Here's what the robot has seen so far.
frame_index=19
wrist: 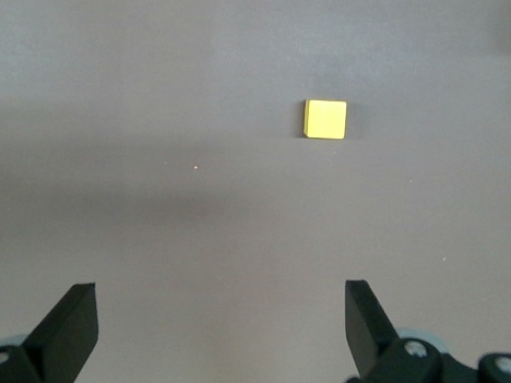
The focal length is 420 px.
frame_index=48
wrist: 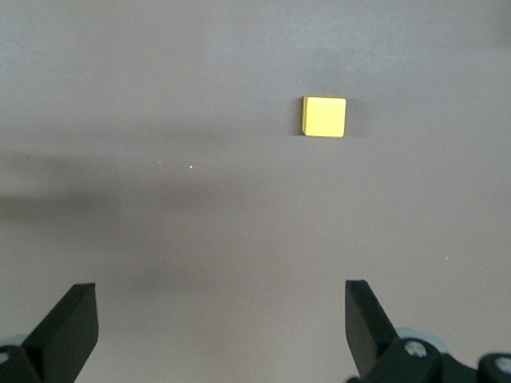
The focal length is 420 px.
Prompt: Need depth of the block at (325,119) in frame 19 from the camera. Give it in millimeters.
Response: 561mm.

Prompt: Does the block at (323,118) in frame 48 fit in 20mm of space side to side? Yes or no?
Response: No.

